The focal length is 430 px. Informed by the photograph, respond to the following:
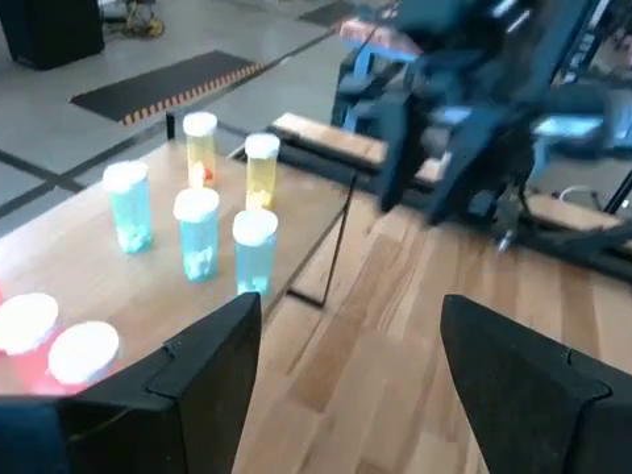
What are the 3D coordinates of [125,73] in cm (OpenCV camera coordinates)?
(-133.7, -115.3, 300.6)

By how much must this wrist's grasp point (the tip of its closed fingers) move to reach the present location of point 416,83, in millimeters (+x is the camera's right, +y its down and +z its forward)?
(46, -107, 133)

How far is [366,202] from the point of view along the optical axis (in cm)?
66.5

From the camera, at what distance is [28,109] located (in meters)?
2.417

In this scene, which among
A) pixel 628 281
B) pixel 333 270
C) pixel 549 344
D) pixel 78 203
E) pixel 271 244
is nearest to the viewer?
pixel 549 344

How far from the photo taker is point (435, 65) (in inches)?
9.39

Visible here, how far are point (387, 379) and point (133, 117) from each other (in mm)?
2524

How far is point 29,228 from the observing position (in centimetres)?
31.7

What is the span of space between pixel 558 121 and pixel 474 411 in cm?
23.1

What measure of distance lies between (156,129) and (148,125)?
0.070 metres

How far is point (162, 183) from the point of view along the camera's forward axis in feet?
1.258

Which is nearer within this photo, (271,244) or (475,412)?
(475,412)

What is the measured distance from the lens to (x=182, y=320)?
27.0cm

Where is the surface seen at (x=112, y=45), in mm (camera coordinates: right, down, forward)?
(-1603, -1510, 3368)

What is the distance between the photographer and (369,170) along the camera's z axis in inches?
27.94

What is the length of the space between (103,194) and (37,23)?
314.0cm

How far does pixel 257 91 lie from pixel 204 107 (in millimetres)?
474

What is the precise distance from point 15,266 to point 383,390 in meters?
0.324

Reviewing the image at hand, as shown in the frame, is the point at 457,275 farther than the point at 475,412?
Yes

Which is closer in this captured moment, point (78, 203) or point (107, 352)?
point (107, 352)

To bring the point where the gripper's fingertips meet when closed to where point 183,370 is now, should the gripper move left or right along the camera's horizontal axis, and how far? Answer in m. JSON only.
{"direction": "left", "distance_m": 0.032}

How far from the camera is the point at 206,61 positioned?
3380 mm

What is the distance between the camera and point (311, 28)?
4.544 meters

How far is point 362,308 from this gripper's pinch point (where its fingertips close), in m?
0.390

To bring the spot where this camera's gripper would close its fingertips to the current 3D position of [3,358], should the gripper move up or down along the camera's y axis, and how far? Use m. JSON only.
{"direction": "down", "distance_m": 0.048}

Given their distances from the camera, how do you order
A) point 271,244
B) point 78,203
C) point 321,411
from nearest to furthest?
point 271,244 → point 78,203 → point 321,411

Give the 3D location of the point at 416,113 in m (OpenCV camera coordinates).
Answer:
(0.058, -0.071, 0.247)
